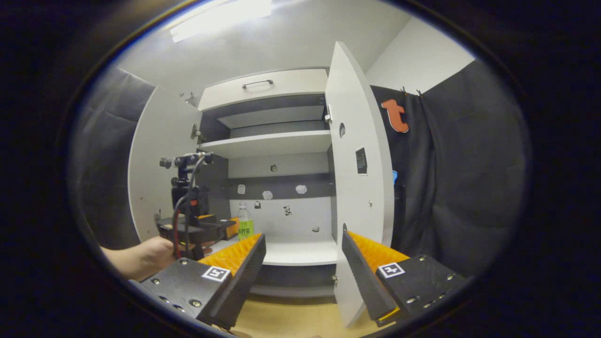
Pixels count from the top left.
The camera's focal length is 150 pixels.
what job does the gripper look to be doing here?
It looks like a bottle of greenish liquid is being put into or taken out of an open white cabinet.
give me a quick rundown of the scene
Wide fisheye view of a white cabinet with its doors open and mostly bare shelves inside. Two black and orange gripper fingers with printed markers reach in from the bottom, and a hand holds another device at the left. Dark fabric hangs on the right and a bright light is on overhead.
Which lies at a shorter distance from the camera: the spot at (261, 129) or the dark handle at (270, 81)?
the dark handle at (270, 81)
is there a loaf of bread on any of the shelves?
No, no bread in view.
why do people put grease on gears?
Grease cuts friction and wear between the teeth and helps keep corrosion away.
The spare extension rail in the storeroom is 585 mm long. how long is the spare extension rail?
The spare extension rail is 585 mm long.
